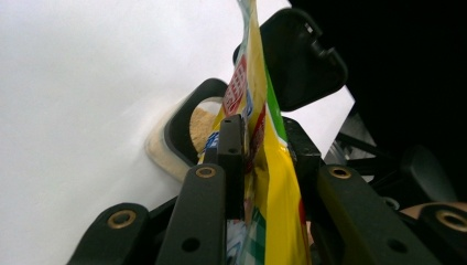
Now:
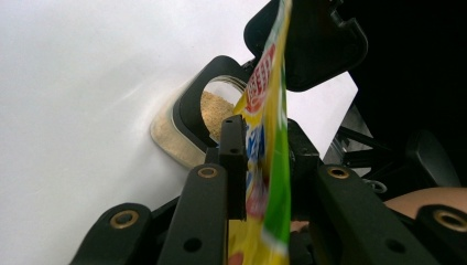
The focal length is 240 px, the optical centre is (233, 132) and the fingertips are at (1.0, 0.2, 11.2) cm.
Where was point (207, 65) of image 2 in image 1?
[198, 87]
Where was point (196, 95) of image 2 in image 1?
[186, 117]
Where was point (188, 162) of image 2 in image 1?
[181, 177]
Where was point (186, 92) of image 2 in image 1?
[178, 112]
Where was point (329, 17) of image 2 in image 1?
[310, 46]
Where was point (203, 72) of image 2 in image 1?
[194, 93]
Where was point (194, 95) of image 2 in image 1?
[185, 116]
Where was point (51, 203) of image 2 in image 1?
[50, 216]
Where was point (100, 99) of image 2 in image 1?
[99, 117]
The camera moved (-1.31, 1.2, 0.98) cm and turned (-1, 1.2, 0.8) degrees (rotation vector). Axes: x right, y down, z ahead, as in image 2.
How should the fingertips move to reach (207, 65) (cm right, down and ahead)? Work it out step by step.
In image 1: (198, 87)
Lens distortion: small
Without the rotation = (198, 87) rotated by (1, -1.2, -0.8) degrees = (192, 83)
Disparity in y = 83 − 65 = 18 px
Pixels from centre = 83 − 132 = -49 px
Depth = (focal length × move down − pixels from centre × move ahead) ÷ disparity = (240 × 1.2 − (-49) × 0.98) ÷ 18 = (288 − (-48.02)) ÷ 18 = 336.02 ÷ 18 = 18.7 cm
Right of the camera = (x − centre x) × depth ÷ focal length = (207 − 233) × 18.7 ÷ 240 = -2.0 cm
Down from the camera = (y − centre y) × depth ÷ focal length = (65 − 132) × 18.7 ÷ 240 = -5.2 cm
From the fingertips = (right, down, depth) − fingertips = (-2.0, -5.2, 18.7) − (1.0, 0.2, 11.2) = (-3.0, -5.4, 7.5) cm
Would the fingertips close on that exact spot? no
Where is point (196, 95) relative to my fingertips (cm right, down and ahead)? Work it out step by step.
In image 1: (186, 117)
Lens distortion: small
Without the rotation = (186, 117) rotated by (1, -1.2, -0.8) degrees = (180, 113)
Disparity in y = 113 − 95 = 18 px
Pixels from centre = 113 − 132 = -19 px
Depth = (focal length × move down − pixels from centre × move ahead) ÷ disparity = (240 × 1.2 − (-19) × 0.98) ÷ 18 = (288 − (-18.62)) ÷ 18 = 306.62 ÷ 18 = 17.0 cm
Right of the camera = (x − centre x) × depth ÷ focal length = (196 − 233) × 17.0 ÷ 240 = -2.6 cm
Down from the camera = (y − centre y) × depth ÷ focal length = (95 − 132) × 17.0 ÷ 240 = -2.6 cm
From the fingertips = (right, down, depth) − fingertips = (-2.6, -2.6, 17.0) − (1.0, 0.2, 11.2) = (-3.6, -2.8, 5.8) cm
Would the fingertips close on that exact spot? no
